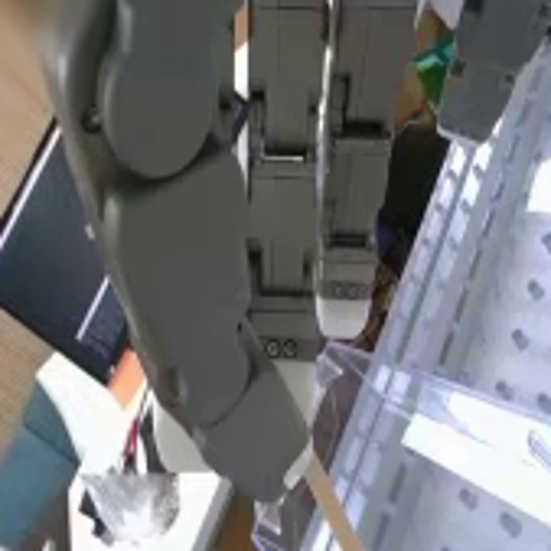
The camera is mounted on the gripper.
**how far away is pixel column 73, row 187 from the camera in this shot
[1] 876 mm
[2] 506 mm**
1

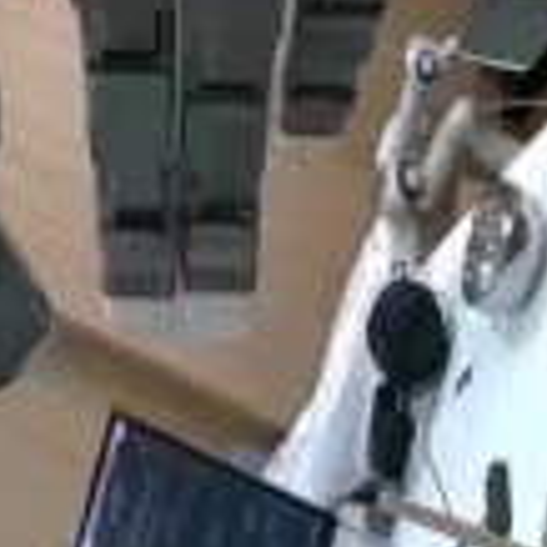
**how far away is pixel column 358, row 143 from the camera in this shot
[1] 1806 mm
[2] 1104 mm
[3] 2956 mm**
3

